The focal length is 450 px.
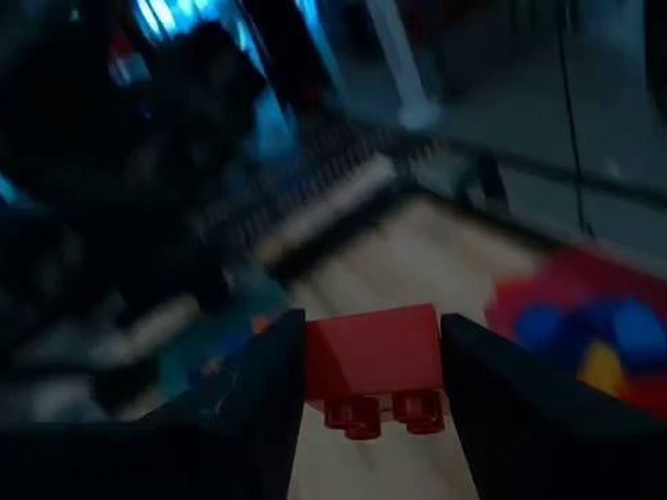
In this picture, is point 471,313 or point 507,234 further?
point 507,234

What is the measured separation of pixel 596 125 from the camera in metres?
2.154

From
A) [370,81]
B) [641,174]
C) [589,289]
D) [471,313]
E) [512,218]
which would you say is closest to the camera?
[589,289]

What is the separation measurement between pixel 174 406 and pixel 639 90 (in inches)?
109.30

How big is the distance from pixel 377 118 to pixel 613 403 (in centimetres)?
339.8

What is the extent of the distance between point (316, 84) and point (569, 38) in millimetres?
2146

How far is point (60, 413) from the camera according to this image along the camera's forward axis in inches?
27.06

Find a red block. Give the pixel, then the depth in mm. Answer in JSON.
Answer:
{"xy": [371, 353], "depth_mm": 98}

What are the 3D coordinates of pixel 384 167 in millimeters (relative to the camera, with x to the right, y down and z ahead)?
(97, -158, 864)

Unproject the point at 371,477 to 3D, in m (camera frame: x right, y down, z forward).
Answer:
(0.036, 0.214, 0.422)

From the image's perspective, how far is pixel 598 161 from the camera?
1954 millimetres

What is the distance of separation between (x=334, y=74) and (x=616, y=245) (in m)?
3.326

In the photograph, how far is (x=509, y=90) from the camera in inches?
110.88

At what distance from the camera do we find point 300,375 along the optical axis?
9.3 cm

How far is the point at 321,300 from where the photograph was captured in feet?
2.151

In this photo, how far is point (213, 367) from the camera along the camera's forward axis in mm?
595

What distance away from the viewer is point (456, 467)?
39.6 centimetres

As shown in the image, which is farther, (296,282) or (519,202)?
(519,202)
